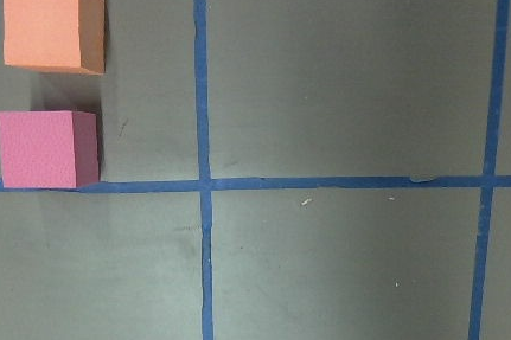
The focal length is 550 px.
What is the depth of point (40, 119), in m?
0.422
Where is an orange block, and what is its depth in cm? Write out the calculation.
Pixel: (53, 17)
Opposite edges: (5, 24), (104, 26)
Apparent span = sqrt((104 - 5)**2 + (26 - 24)**2) = 99 px
True span ~ 7.7 cm
Depth = focal length * true span / apparent span = 550 * 7.7 / 99 = 42.8 cm
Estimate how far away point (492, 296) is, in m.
0.488
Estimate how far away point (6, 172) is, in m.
0.431
